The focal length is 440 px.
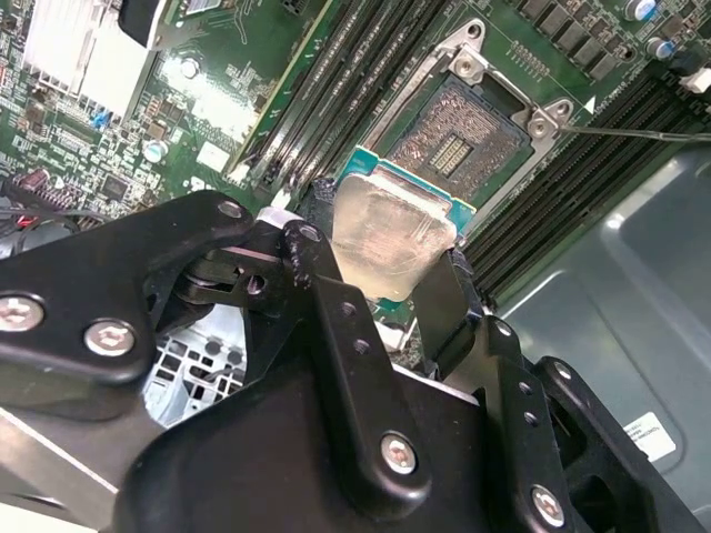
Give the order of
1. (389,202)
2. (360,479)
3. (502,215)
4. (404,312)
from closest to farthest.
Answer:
(360,479), (389,202), (502,215), (404,312)

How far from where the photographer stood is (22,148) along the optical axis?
0.216 m

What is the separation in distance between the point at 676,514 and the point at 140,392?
97 mm

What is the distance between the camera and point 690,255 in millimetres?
189

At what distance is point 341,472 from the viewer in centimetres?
6.1

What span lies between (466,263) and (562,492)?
0.086 meters

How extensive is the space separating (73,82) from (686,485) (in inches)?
11.23

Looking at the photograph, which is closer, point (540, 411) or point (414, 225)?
point (540, 411)

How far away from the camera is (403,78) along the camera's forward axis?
7.68 inches

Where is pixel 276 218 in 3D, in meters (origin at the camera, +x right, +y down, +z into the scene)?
(-0.021, -0.013, 0.122)

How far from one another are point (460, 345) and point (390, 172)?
56 mm

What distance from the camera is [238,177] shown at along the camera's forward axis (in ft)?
0.735

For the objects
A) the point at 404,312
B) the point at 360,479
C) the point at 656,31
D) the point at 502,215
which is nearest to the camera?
the point at 360,479

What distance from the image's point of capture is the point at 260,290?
4.26 inches

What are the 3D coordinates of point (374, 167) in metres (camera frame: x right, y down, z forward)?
(0.007, -0.030, 0.135)

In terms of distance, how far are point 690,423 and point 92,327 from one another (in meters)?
0.190

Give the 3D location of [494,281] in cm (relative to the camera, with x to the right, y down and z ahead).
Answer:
(8.2, 1.0, 25.7)

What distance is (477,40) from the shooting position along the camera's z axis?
0.186m

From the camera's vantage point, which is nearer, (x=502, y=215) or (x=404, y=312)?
(x=502, y=215)

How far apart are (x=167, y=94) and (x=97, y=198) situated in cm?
7.3

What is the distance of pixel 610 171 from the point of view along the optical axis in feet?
0.718

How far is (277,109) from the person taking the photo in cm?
18.5

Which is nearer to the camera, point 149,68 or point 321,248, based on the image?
point 321,248
